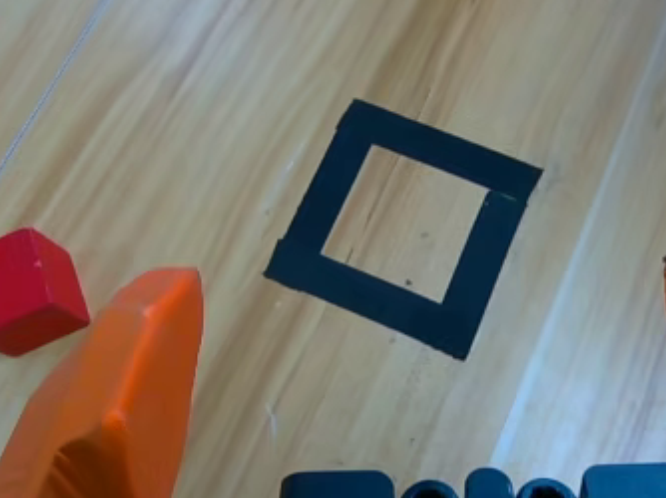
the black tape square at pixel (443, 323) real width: 10.2 centimetres
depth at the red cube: 33.7 centimetres
